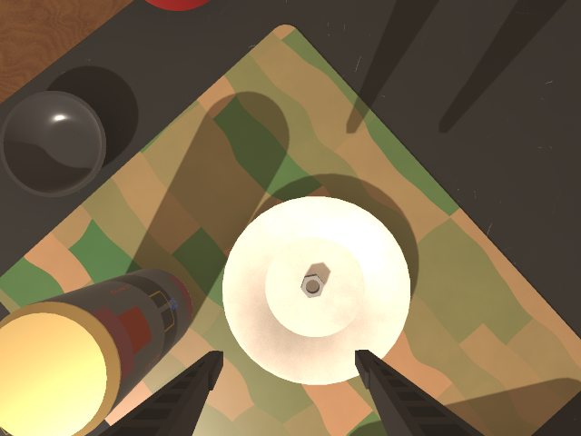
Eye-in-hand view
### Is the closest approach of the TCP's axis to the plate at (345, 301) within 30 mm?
no

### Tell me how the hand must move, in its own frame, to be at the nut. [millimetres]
right: 22 mm / up: 7 mm / forward: 107 mm

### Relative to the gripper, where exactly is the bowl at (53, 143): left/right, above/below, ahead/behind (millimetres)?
left: 189 mm / up: 123 mm / forward: 118 mm

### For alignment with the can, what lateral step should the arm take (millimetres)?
left: 91 mm

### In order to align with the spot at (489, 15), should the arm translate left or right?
right

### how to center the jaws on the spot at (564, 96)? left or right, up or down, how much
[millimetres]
right: 222 mm / up: 161 mm

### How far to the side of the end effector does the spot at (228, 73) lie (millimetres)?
left: 49 mm

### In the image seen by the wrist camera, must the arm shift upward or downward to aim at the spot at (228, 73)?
up

